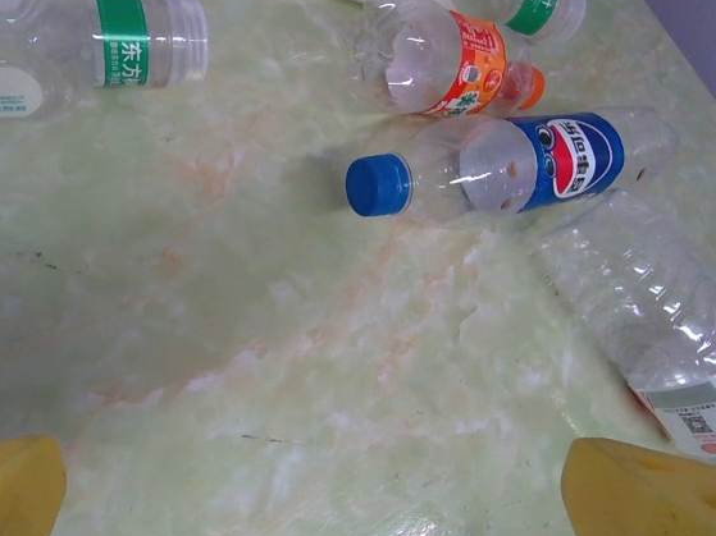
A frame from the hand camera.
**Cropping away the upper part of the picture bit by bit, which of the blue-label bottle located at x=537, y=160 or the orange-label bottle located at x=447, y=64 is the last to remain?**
the blue-label bottle

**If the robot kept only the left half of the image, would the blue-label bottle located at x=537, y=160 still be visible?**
no

